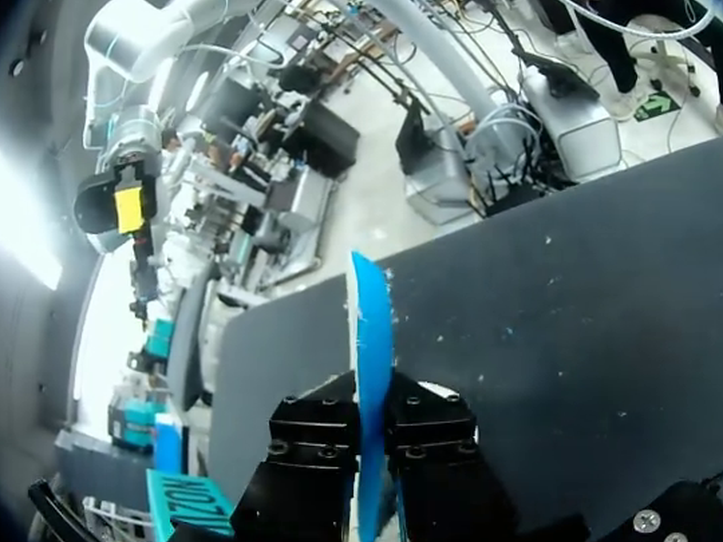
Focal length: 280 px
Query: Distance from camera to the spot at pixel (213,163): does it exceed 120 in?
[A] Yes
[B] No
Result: [B]
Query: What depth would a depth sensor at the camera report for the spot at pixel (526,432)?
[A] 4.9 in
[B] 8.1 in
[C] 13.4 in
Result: [A]
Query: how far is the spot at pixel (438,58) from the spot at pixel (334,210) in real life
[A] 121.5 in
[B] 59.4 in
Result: [B]
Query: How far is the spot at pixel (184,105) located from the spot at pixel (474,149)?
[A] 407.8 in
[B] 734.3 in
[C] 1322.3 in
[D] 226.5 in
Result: [D]
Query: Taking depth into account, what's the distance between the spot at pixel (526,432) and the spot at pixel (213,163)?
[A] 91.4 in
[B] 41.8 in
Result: [A]
